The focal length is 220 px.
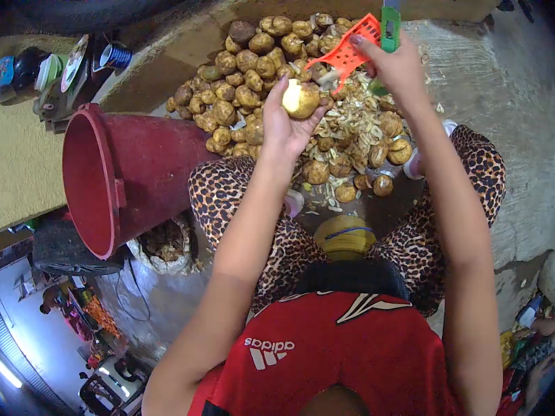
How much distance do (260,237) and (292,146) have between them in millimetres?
138

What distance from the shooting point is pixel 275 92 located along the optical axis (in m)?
0.269

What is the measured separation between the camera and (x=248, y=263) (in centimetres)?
30.6

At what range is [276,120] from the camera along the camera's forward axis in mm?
273

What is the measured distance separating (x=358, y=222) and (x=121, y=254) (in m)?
1.348

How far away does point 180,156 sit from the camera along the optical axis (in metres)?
0.581

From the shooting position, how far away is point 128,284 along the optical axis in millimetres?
1348

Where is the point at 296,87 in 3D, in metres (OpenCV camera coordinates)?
(0.027, -0.170, 0.269)

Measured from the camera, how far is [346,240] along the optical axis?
501 mm

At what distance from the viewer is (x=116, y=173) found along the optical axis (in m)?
0.365

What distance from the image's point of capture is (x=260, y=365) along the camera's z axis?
16.9cm

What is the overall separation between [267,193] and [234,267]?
0.118 m

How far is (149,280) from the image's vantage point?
1.230m

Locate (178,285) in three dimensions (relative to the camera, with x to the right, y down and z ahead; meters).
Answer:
(-0.588, 0.469, 1.129)

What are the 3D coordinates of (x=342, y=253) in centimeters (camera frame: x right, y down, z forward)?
(14.9, 10.4, 46.6)

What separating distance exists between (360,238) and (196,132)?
0.646 metres
